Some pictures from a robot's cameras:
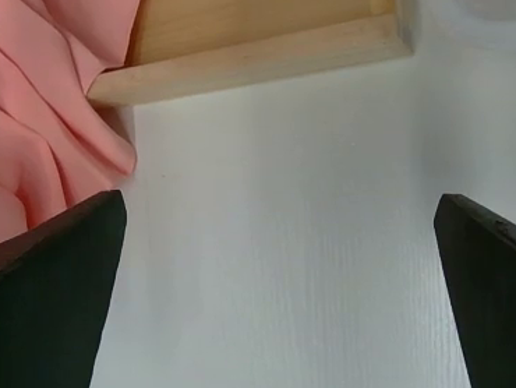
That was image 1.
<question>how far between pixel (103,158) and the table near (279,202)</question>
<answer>16.1 centimetres</answer>
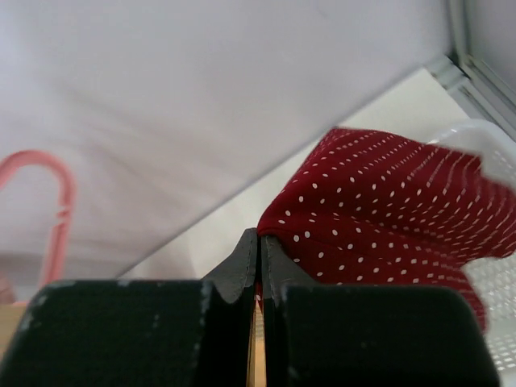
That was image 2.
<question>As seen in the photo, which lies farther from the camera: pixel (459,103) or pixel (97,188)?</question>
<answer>pixel (97,188)</answer>
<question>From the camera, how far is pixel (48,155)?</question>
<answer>48.6 centimetres</answer>
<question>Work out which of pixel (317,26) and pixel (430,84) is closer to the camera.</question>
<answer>pixel (317,26)</answer>
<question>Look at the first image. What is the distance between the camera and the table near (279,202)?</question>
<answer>42.8 centimetres</answer>
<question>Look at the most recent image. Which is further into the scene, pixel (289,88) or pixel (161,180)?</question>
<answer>pixel (161,180)</answer>
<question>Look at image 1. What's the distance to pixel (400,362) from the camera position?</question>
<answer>38.2 centimetres</answer>
